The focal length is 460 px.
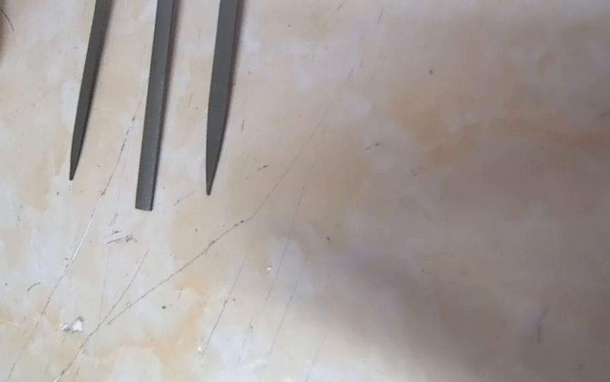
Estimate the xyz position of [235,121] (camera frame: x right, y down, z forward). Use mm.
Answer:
(-26, -24, 166)

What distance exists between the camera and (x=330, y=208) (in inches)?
5.90

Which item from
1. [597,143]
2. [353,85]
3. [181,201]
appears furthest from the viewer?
[181,201]

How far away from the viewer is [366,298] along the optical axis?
0.144 metres

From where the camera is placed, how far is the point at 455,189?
0.136m

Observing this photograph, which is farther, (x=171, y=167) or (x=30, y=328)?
(x=30, y=328)

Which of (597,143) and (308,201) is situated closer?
(597,143)

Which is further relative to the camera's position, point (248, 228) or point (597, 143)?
point (248, 228)

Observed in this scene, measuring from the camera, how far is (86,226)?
192 mm

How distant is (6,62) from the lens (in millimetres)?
223

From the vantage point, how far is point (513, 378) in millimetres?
128

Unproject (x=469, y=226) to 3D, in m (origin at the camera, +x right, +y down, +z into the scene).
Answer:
(0.045, 0.009, 0.134)

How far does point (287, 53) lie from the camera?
16.0cm

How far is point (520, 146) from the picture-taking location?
5.16 inches

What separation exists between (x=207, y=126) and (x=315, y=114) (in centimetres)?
4.4

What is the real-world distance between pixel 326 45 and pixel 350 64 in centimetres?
1.1

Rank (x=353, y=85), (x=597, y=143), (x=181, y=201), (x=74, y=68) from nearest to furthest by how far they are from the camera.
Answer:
(x=597, y=143) < (x=353, y=85) < (x=181, y=201) < (x=74, y=68)

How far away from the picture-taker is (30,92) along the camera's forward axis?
21.4cm

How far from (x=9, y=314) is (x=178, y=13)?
0.161 m

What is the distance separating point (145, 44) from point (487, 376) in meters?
0.166

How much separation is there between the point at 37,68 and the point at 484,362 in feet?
0.732

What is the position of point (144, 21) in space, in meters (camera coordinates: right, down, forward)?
(-0.069, -0.067, 0.187)
